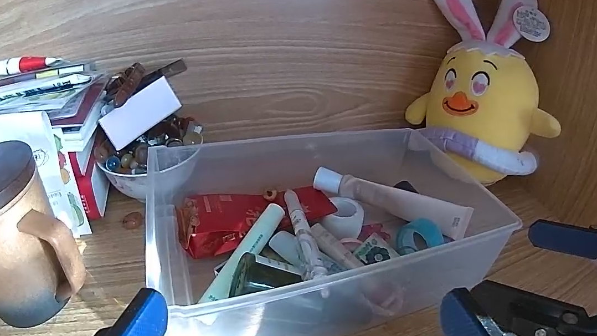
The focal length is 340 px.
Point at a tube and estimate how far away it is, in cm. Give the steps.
Location: (410, 206)
Edge pixels: (313, 182), (467, 224)
Apparent span = √((467 − 313)² + (224 − 182)²) = 160 px
True span ≈ 14.4 cm
Depth = focal length × true span ÷ apparent span = 340 × 14.4 ÷ 160 = 30.6 cm
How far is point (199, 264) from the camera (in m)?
0.25
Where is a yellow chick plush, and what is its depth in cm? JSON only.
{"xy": [481, 111], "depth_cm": 33.5}
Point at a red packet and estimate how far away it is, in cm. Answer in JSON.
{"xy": [214, 221], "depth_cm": 26.0}
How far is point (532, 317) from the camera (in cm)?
10.6
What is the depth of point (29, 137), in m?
0.18
